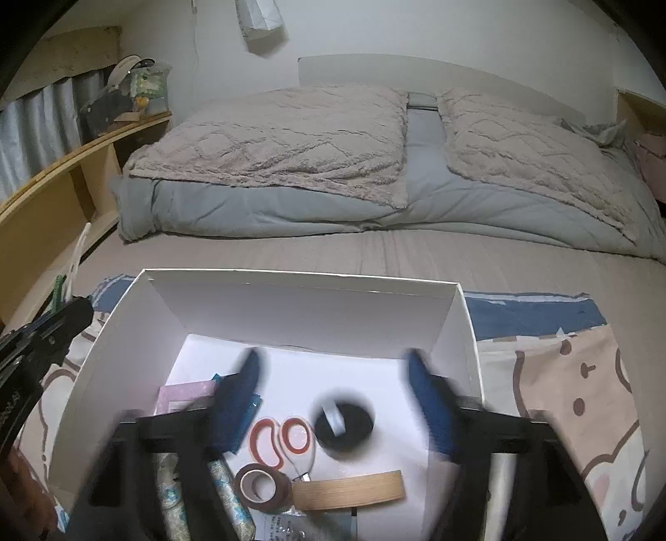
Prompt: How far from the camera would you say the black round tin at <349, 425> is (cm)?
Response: 19.7 cm

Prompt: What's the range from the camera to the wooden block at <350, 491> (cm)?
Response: 14.0 cm

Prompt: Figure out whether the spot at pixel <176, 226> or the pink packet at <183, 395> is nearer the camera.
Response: the pink packet at <183, 395>

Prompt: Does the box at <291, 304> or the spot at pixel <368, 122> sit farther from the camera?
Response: the spot at pixel <368, 122>

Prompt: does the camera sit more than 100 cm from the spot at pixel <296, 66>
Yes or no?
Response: no

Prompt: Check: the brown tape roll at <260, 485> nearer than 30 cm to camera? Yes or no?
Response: yes

